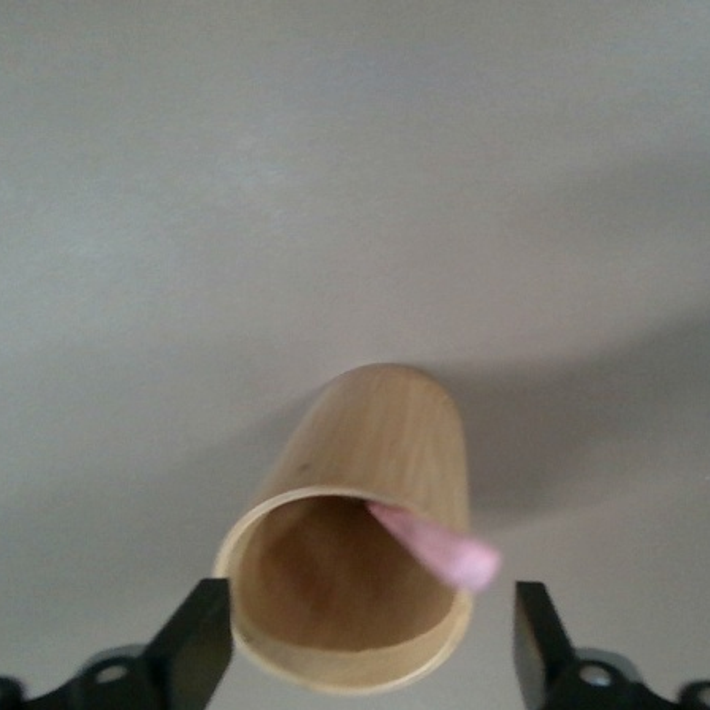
Straight-line distance, gripper fingertips to the tan cup at pixel x=338, y=610? The tan cup at pixel x=338, y=610 is 3.2 inches away.
